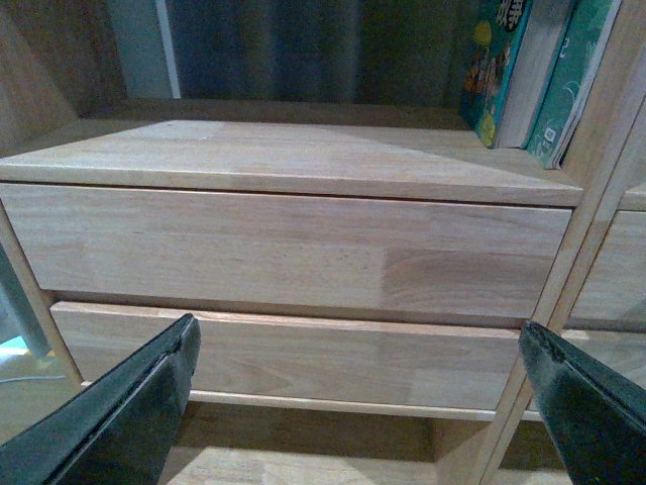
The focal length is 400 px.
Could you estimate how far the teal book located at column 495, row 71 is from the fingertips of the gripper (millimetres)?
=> approx. 443 millimetres
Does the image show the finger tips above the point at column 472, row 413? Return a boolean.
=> true
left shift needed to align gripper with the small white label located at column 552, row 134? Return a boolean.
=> false
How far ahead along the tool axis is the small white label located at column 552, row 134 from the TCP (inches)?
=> approx. 12.5 inches
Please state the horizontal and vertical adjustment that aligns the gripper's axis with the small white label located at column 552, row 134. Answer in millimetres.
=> right by 217 millimetres / down by 31 millimetres
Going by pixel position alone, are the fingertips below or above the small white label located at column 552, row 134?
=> below
